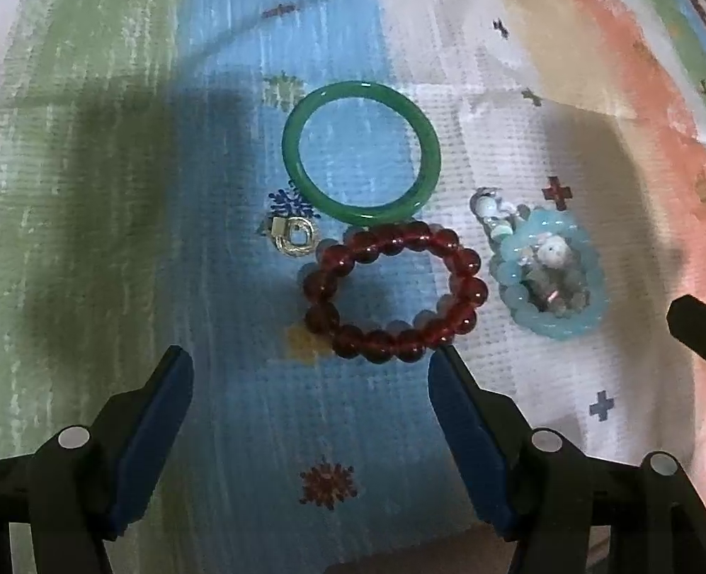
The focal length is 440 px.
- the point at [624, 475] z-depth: 76 mm
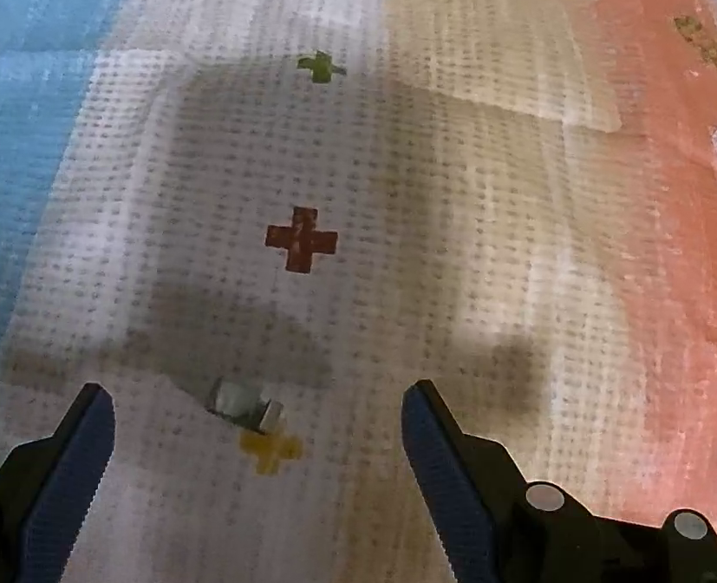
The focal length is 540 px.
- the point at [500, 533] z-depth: 76 mm
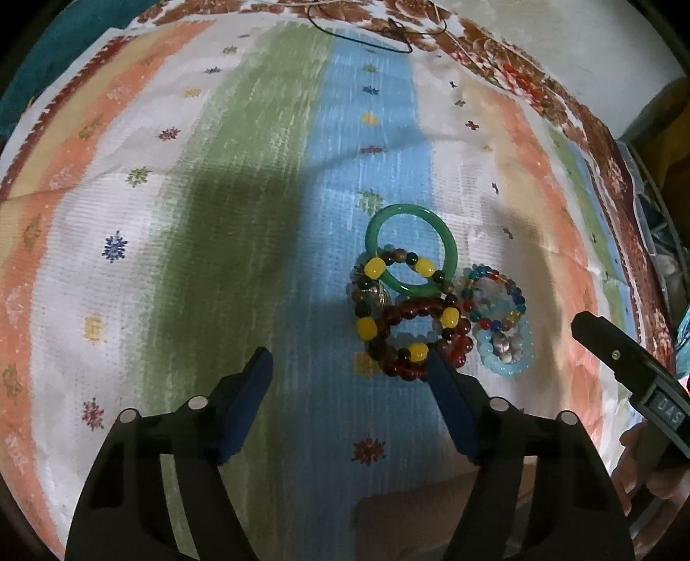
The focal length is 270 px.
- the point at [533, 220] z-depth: 258 mm
